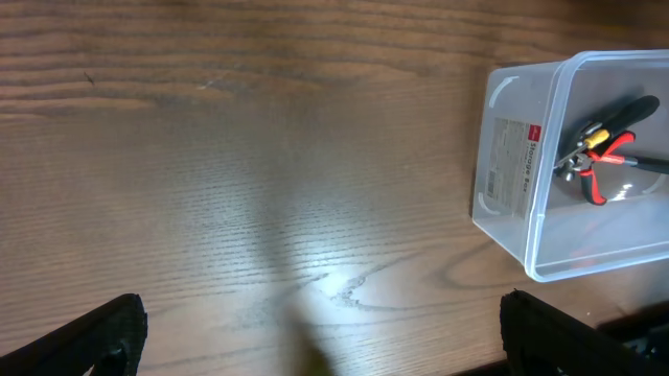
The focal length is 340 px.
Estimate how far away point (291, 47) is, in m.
0.274
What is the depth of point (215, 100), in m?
0.272
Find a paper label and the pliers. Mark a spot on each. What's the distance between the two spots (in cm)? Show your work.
Paper label: at (516, 137), depth ≈ 28.6 cm
Pliers: at (653, 165), depth ≈ 40.5 cm
Difference in the image plane ≈ 23.0 cm
Depth difference = 40.5 - 28.6 = 11.9 cm
Total distance = √(difference in the image plane² + depth difference²) = √(23.0² + 11.9²) = 25.9 cm
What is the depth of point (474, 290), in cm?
40.8
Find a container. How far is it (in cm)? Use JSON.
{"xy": [572, 238], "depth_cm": 42.1}
